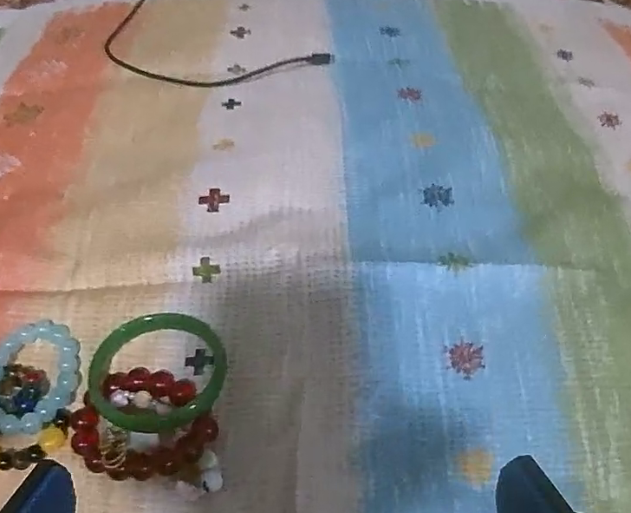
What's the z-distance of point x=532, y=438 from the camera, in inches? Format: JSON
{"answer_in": 9.5}
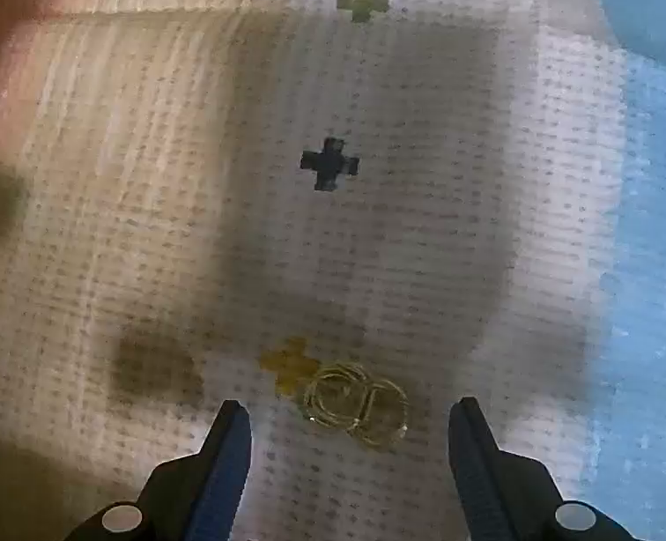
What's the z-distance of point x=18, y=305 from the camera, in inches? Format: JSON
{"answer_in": 5.6}
